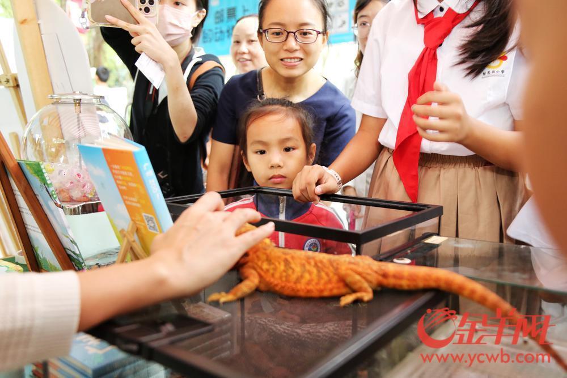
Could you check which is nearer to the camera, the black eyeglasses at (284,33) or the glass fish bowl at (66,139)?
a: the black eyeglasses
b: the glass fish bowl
b
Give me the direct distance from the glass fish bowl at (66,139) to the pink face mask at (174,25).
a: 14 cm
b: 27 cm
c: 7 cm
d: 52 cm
d
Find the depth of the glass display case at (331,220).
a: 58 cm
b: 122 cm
b
